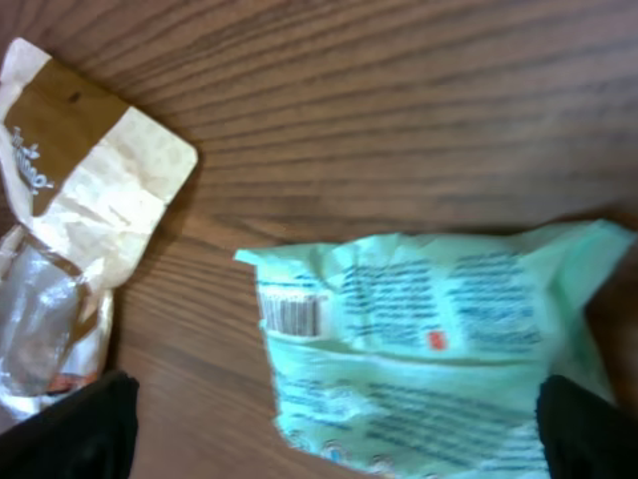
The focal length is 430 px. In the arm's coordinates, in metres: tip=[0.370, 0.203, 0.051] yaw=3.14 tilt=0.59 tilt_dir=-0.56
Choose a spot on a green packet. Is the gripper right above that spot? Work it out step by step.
Green packet: at (422, 325)
Spot straight below the gripper: (408, 344)
Gap right in the image ≈ 0.005 m
Gap up in the image ≈ 0.007 m
Image right, in the arm's axes = (cos(yaw), sin(yaw)) = (cos(3.14), sin(3.14)) = (-1.000, 0.002)
Image up, in the arm's axes = (-sin(yaw), cos(yaw)) = (-0.002, -1.000)
Move = gap right * image right + gap up * image up = 0.005 * (-1.000, 0.002) + 0.007 * (-0.002, -1.000) = (-0.005, -0.007) m
New position = tip + move = (0.370, 0.203) + (-0.005, -0.007) = (0.365, 0.196) m
Distance to move = sqrt((-0.005)^2 + (-0.007)^2) = 0.009 m
Lined up (within 0.02 m)? 0.009 < 0.02, so yes
